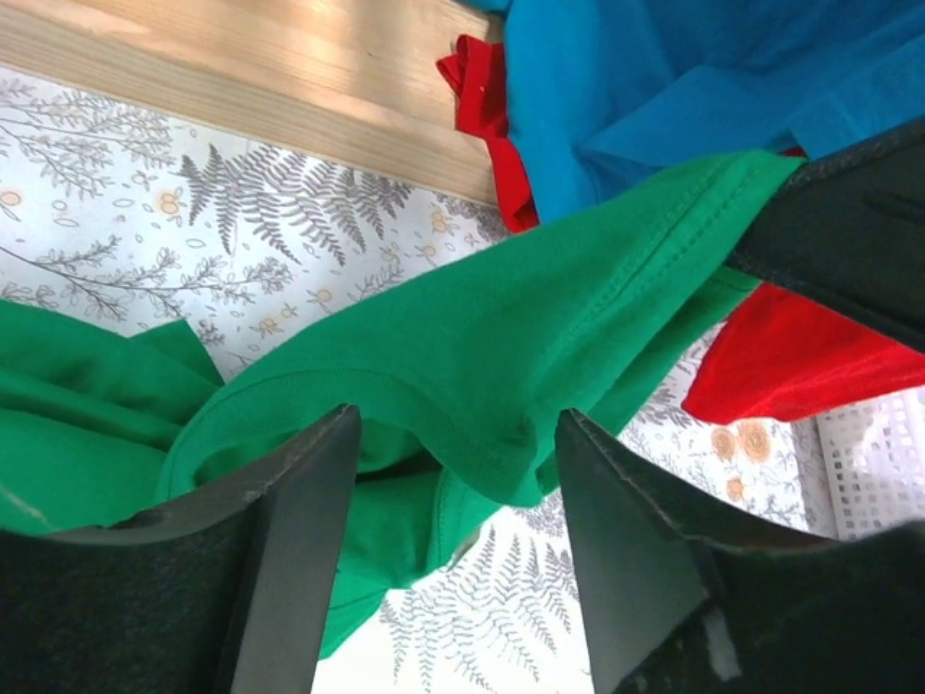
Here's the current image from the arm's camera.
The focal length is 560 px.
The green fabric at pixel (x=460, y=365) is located 1.7 cm from the end effector's fingertips.
